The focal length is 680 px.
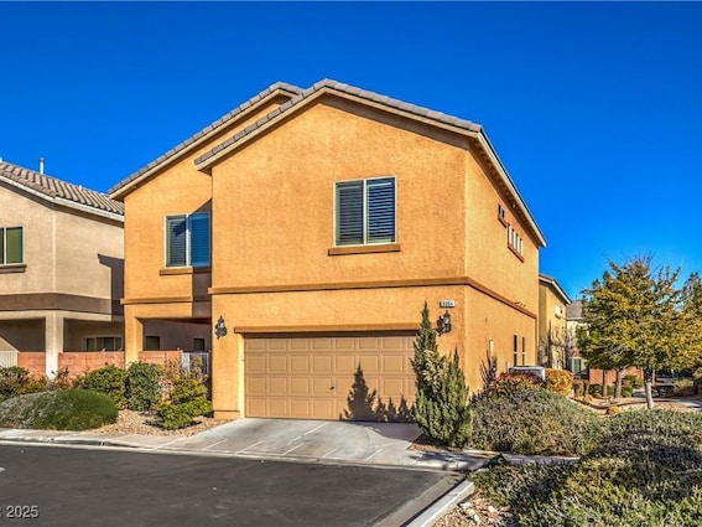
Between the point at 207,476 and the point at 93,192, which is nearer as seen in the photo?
the point at 207,476

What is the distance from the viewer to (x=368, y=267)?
52.4ft

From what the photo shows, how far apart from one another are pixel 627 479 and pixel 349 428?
792cm

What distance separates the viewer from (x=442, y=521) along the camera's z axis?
8454mm

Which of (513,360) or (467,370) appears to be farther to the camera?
(513,360)

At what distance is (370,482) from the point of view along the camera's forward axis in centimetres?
1072

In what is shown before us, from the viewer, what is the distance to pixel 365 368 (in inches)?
632

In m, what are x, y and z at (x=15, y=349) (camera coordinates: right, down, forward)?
(-11.64, 2.96, 23.75)

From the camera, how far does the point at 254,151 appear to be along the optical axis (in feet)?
56.7

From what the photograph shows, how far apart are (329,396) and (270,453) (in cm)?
310

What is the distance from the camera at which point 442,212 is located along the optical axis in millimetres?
15397

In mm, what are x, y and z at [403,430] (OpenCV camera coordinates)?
(1137, 3649, 14761)

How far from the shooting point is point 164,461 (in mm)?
12717

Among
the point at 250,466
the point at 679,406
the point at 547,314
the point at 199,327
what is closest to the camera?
the point at 250,466

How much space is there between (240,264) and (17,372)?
29.5 ft

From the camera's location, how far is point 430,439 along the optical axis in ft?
44.5

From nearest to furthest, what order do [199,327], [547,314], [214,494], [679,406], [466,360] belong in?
[214,494] → [466,360] → [679,406] → [199,327] → [547,314]

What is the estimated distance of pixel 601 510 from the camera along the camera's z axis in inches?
268

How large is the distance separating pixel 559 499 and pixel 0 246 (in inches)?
816

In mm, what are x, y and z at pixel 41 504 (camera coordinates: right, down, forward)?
(-4303, 3340, 9507)

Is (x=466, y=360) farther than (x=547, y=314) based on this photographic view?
No

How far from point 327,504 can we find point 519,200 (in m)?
15.1

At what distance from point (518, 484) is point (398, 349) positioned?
21.9ft
